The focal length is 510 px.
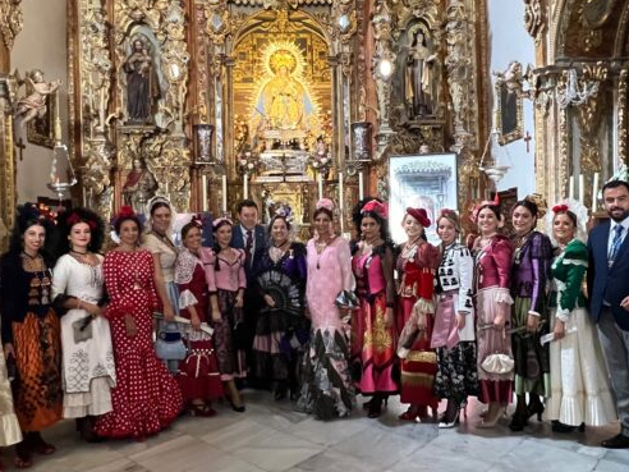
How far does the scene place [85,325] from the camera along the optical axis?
3.84 m

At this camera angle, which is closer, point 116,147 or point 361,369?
point 361,369

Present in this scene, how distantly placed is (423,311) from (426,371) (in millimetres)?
521

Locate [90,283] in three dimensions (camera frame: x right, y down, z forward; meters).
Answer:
(-1.69, 0.35, 3.86)

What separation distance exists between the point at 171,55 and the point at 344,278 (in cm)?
736

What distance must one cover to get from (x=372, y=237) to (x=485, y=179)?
20.2ft

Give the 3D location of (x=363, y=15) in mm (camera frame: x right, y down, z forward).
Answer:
(1018, -4543, 10323)

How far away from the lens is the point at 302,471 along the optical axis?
3412mm

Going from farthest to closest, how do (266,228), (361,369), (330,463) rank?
1. (266,228)
2. (361,369)
3. (330,463)

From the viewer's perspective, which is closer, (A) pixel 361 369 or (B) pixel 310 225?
(A) pixel 361 369

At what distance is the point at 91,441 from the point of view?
4.02 m

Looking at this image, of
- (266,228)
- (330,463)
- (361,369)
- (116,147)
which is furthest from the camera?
(116,147)

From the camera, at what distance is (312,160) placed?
10531mm

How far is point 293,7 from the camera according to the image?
34.0ft

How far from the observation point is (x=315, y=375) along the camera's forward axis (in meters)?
4.36

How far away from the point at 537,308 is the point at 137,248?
3138mm

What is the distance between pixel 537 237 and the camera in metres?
3.86

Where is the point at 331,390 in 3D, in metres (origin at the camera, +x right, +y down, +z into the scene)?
(0.15, 1.29, 4.30)

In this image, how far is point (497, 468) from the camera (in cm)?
338

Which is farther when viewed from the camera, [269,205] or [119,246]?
[269,205]

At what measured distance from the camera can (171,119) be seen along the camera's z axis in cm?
982

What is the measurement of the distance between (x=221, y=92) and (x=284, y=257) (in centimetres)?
653

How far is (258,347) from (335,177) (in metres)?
6.13
